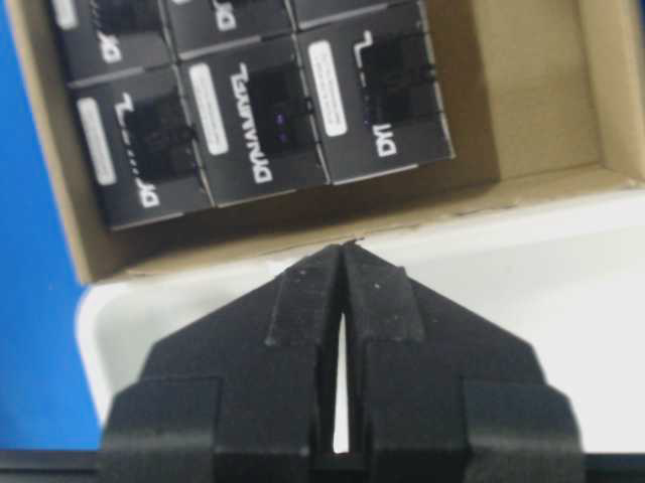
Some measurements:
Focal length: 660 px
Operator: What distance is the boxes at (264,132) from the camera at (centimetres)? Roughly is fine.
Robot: 26 cm
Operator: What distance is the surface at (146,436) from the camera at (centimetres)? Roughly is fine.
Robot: 8 cm
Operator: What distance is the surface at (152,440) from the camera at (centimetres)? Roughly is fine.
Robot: 8 cm
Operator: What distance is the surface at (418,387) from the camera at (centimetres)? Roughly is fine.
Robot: 8 cm
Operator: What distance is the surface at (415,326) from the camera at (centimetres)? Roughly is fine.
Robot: 10 cm
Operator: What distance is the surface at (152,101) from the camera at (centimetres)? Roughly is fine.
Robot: 26 cm
